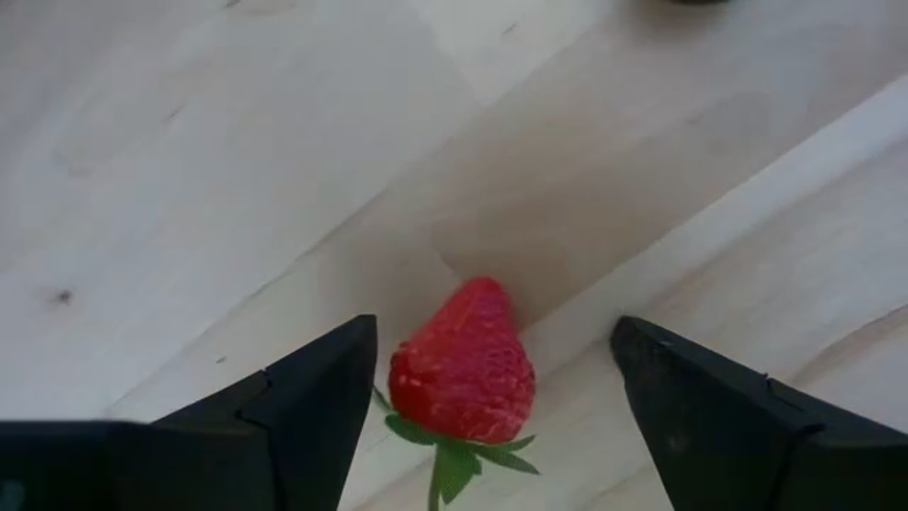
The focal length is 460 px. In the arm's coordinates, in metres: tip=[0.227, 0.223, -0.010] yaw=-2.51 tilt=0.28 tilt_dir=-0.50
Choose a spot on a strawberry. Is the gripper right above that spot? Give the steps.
Strawberry: at (464, 375)
Where the gripper would land: (500, 340)
Offset right in the picture ≈ -0.007 m
Offset up in the picture ≈ -0.002 m
Picture right, in the arm's axes = (cos(yaw), sin(yaw)) = (cos(-2.51), sin(-2.51)) = (-0.807, -0.590)
Picture up, in the arm's axes = (-sin(yaw), cos(yaw)) = (0.590, -0.807)
Move = offset right * picture right + offset up * picture up = -0.007 * (-0.807, -0.590) + (-0.002) * (0.590, -0.807) = (0.004, 0.006) m
Goal = tip + move = (0.227, 0.223) + (0.004, 0.006) = (0.231, 0.229) m
Length of the move = sqrt(0.004^2 + 0.006^2) = 0.007 m
Lined up (within 0.02 m)? 0.007 < 0.02, so yes
